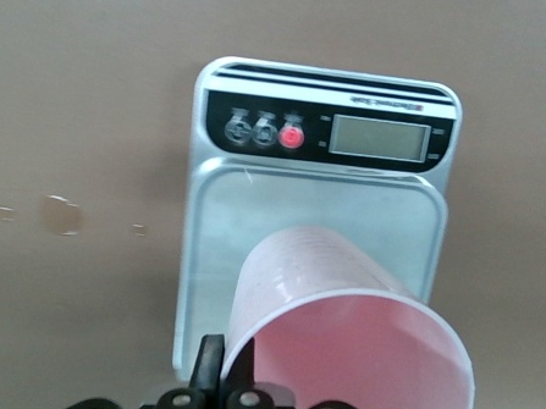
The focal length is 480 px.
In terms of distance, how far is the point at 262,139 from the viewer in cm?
26.0

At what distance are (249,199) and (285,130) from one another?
4.3cm

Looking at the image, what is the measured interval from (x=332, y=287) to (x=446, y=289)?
22.4 centimetres

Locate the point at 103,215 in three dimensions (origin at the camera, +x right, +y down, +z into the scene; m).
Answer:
(-0.103, 0.007, 0.283)

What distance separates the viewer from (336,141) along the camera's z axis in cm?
26.6

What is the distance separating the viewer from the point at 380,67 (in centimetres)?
27.3

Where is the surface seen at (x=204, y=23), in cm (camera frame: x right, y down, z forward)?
(-3.8, -10.0, 25.5)

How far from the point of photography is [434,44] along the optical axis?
0.893ft

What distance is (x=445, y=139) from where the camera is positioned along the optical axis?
27.2cm

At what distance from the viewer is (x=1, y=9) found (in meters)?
0.24

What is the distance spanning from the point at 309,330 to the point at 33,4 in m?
0.22

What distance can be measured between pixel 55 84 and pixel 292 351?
0.623 ft

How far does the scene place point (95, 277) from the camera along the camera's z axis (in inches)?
11.65

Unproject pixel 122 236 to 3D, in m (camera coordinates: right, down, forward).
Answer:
(-0.093, 0.019, 0.289)

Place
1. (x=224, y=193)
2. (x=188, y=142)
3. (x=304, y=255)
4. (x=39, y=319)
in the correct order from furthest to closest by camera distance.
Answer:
(x=39, y=319), (x=188, y=142), (x=224, y=193), (x=304, y=255)

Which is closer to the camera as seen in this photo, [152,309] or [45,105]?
[45,105]

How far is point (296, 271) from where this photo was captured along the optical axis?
0.513 feet

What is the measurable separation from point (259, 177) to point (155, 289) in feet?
0.36

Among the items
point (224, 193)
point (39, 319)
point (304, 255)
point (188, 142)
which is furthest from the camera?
point (39, 319)

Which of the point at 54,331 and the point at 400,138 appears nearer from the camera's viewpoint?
the point at 400,138

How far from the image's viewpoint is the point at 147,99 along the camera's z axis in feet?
0.87

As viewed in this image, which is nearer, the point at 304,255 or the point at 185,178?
the point at 304,255

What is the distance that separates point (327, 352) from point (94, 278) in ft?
0.53
